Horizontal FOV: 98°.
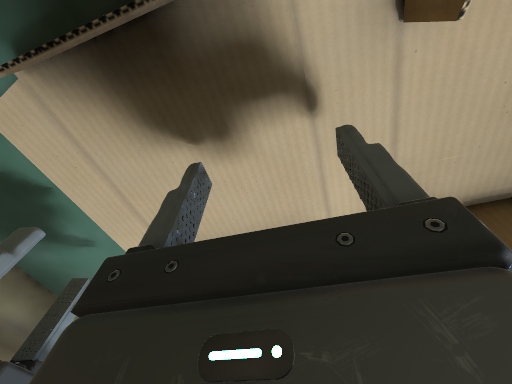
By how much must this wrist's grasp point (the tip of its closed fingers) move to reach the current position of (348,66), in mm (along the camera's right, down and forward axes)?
(57, -65, 6)

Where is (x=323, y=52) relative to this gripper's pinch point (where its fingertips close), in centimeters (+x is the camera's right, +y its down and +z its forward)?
(3.8, -7.2, 0.1)

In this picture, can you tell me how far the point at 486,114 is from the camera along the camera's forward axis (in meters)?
0.174

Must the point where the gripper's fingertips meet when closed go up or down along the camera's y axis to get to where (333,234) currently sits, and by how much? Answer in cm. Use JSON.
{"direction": "down", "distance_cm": 3.4}

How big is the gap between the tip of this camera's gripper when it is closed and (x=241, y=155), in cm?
5.6

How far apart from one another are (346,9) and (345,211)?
0.172m

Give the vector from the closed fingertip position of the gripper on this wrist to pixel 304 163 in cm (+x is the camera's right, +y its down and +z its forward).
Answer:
(3.6, -0.3, 5.4)

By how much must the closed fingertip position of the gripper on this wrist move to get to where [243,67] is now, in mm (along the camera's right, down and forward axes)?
(-17, -66, 8)

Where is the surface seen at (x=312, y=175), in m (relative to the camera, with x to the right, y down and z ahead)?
(0.054, -0.016, 0.213)

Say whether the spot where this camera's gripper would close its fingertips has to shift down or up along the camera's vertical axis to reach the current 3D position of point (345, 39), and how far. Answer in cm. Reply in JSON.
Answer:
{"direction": "up", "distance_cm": 7.8}

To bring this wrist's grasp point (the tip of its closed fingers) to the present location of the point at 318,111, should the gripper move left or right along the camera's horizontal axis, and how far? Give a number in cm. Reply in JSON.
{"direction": "right", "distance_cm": 4.1}

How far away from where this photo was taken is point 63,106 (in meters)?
0.179

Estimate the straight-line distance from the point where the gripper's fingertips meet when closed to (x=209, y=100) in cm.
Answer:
6.9

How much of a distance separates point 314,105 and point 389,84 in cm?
5.4

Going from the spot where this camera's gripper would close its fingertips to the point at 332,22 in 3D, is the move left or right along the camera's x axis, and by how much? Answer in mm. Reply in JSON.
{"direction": "right", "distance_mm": 40}

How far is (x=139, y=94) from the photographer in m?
0.172

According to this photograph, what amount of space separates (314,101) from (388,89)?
0.176 ft

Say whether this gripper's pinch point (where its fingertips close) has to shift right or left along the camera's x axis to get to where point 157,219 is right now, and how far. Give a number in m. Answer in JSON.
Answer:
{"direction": "left", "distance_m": 0.057}

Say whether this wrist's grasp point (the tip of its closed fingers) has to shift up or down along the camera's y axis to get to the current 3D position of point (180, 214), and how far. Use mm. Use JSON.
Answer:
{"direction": "down", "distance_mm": 34}

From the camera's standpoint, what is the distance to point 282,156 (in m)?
0.201
